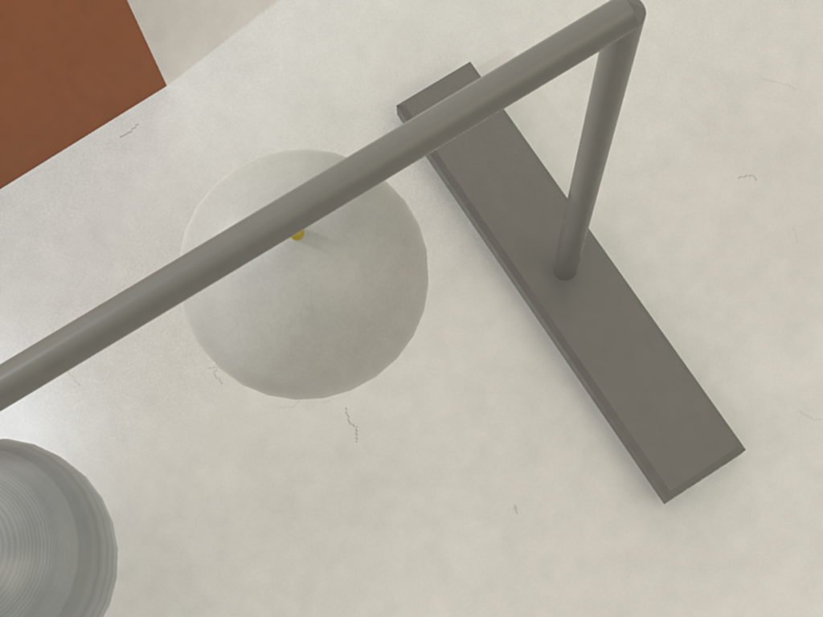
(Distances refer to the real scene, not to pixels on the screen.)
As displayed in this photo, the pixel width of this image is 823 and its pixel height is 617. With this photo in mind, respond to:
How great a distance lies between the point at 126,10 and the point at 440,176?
11.7 centimetres

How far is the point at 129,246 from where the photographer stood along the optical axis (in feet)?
1.587

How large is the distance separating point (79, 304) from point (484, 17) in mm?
173

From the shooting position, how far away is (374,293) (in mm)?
300

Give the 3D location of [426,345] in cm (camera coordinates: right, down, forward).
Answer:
(0.5, 1.2, 47.1)

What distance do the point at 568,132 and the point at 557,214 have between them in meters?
0.037

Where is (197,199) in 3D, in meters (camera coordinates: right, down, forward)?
(-0.074, -0.037, 0.488)

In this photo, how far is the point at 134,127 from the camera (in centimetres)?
49.6

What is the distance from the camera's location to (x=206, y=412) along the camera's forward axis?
1.532 feet

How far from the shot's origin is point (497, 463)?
459mm

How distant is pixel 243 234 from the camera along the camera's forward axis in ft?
0.915

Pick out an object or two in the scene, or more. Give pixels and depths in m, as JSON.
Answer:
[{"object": "ball", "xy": [310, 285], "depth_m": 0.295}]

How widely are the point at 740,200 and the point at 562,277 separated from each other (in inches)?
2.81

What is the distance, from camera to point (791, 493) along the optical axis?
0.454 m

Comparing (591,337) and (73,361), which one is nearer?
(73,361)

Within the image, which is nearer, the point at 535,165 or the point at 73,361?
the point at 73,361

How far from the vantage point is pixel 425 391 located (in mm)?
467

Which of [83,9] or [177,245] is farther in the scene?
[177,245]
